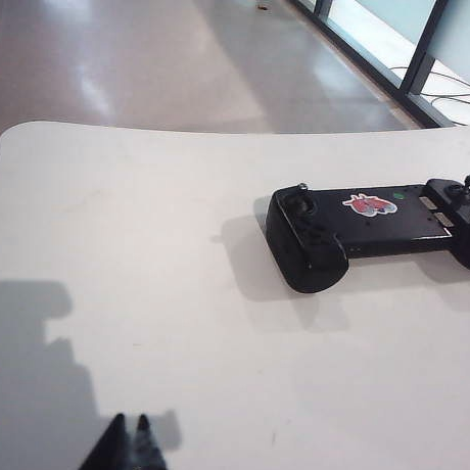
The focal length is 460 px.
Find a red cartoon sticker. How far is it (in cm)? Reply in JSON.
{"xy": [364, 204], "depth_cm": 44.5}
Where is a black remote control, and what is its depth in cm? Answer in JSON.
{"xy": [316, 229], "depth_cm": 40.1}
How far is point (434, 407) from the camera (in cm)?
33.5
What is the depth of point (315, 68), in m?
2.34
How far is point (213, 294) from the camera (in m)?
0.39
